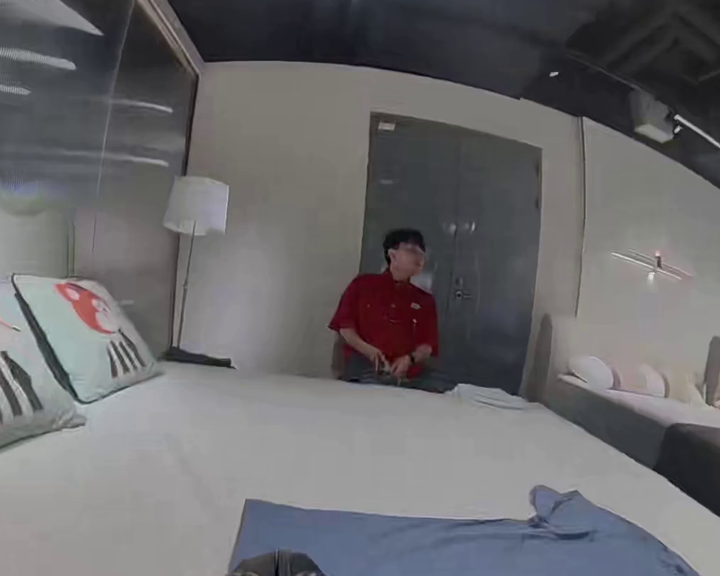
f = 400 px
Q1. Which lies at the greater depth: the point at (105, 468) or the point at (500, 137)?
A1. The point at (500, 137)

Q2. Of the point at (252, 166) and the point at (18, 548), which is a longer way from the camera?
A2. The point at (252, 166)

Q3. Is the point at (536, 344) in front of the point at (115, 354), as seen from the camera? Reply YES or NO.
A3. NO

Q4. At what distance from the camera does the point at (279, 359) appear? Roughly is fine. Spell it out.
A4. Two hundred ninety-one centimetres

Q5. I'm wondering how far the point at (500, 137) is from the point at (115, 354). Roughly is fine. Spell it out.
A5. Three hundred twenty-seven centimetres

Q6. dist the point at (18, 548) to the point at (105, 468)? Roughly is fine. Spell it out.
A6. Twenty-three centimetres

